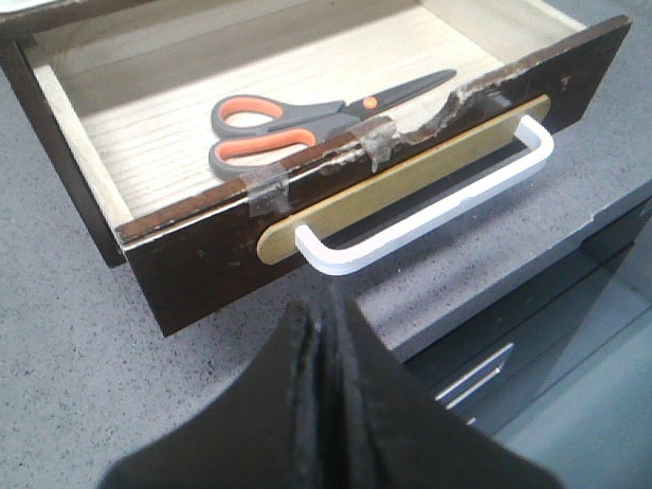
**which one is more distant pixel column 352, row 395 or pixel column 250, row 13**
Looks like pixel column 250, row 13.

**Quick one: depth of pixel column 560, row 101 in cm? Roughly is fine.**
It's about 32 cm away.

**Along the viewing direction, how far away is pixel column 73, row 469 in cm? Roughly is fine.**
About 33 cm.

